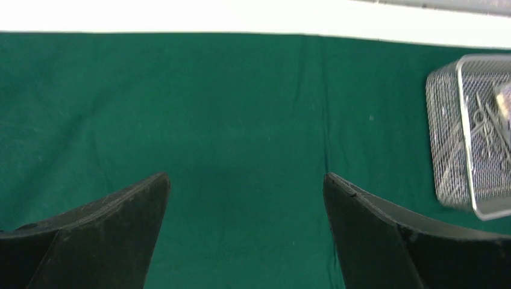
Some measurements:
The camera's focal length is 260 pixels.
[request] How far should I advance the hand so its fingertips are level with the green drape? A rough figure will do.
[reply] About 0.19 m along the axis.
